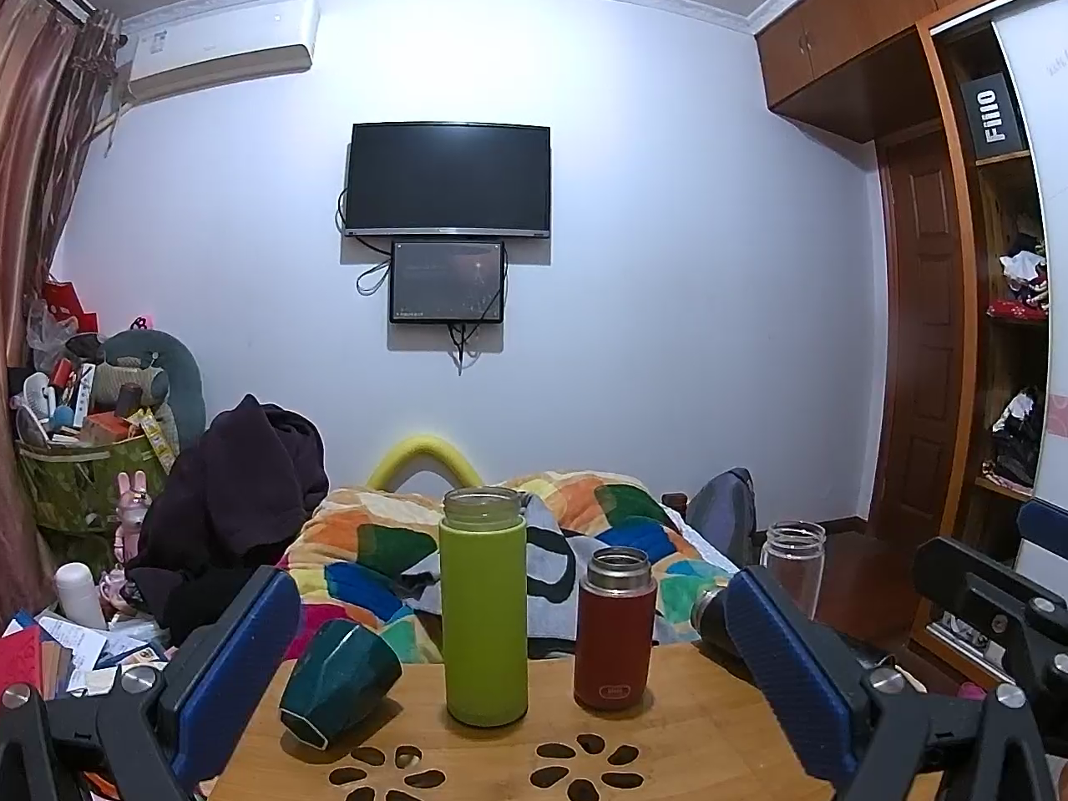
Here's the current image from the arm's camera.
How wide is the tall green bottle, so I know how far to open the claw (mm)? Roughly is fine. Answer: about 60 millimeters
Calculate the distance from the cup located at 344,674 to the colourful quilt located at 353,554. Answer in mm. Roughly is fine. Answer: about 560 millimeters
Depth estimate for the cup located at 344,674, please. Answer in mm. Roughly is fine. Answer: about 316 millimeters
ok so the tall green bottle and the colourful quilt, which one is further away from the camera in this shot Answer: the colourful quilt
